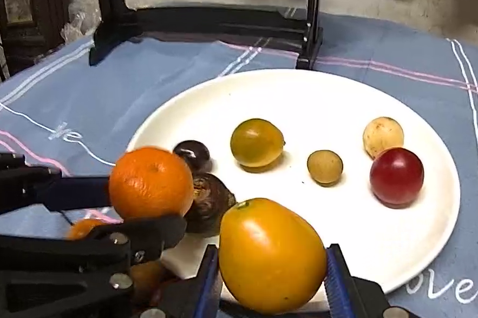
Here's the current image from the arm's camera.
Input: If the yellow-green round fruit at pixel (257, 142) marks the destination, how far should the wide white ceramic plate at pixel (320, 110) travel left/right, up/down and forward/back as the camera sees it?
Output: Left by 5.8 cm; down by 3.8 cm; back by 7.5 cm.
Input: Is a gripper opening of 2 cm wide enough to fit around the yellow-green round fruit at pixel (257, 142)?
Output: No.
